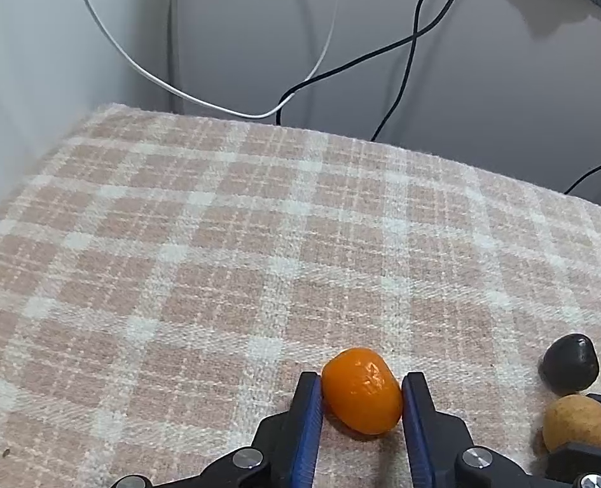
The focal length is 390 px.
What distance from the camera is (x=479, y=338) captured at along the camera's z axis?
0.476ft

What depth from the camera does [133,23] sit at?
0.934 ft

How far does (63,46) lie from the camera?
204 mm

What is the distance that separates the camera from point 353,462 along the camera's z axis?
4.22 inches

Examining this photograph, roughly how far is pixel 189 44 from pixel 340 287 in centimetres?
34.1

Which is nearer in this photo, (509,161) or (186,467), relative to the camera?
(186,467)

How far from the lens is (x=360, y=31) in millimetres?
338

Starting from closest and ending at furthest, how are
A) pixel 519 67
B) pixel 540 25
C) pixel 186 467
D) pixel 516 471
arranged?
pixel 516 471 < pixel 186 467 < pixel 540 25 < pixel 519 67

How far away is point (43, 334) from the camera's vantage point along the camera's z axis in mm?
125

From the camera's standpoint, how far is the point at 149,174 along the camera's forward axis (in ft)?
0.647

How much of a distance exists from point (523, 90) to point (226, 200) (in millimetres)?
339

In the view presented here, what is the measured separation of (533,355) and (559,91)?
0.337 m

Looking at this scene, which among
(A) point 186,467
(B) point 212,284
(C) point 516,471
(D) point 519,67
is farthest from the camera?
(D) point 519,67

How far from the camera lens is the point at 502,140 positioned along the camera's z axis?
389mm

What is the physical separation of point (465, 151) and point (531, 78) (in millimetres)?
117

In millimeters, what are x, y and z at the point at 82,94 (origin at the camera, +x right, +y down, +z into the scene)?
(-166, -113, 245)

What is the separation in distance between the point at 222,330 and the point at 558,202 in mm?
238

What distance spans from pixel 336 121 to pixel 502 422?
35.7cm

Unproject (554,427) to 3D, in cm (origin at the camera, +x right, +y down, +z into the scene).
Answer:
(8.5, 6.2, 10.2)

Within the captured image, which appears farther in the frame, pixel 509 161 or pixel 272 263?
pixel 509 161

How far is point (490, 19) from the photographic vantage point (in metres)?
0.301

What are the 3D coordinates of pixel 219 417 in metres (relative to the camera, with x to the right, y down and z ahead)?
(-0.027, 0.054, 0.114)

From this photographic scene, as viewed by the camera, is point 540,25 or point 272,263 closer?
point 272,263
